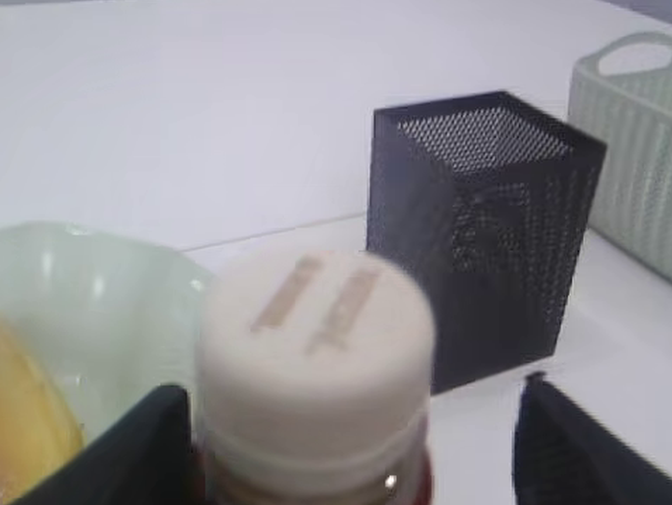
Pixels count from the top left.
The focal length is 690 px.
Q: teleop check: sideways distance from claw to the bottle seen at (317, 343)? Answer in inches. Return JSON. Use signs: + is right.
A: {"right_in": -0.2}
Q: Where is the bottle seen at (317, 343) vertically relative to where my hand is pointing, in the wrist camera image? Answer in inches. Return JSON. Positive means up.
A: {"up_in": 1.2}
